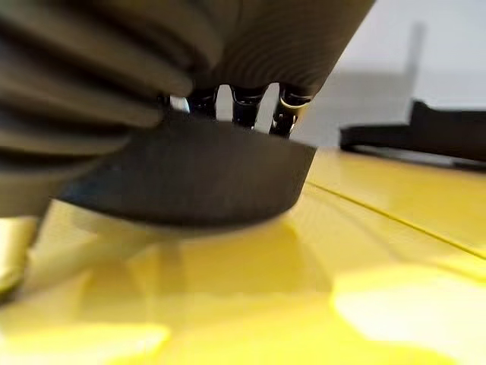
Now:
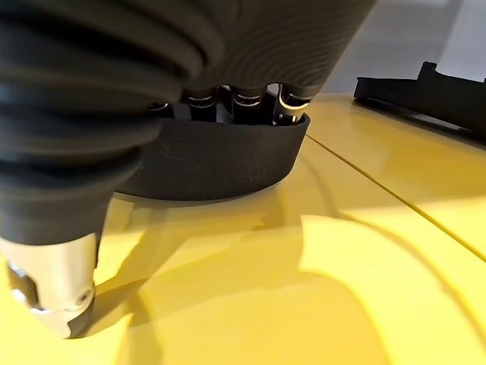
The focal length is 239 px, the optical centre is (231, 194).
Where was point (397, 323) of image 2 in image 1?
out of view
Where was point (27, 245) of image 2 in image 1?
out of view
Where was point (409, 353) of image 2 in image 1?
out of view
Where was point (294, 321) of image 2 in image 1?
out of view
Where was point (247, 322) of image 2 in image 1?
out of view
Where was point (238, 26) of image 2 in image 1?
on the gripper
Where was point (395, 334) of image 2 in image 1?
out of view
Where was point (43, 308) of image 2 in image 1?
out of view
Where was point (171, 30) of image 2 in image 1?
on the gripper
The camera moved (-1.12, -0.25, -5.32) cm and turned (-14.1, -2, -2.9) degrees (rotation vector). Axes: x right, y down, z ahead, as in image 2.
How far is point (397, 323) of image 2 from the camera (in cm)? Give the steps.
In image 1: out of view, so can't triangulate
Depth by eye ≈ 9.5 cm
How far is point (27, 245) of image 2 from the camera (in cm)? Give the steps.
In image 1: out of view, so can't triangulate
Depth by eye ≈ 5.9 cm
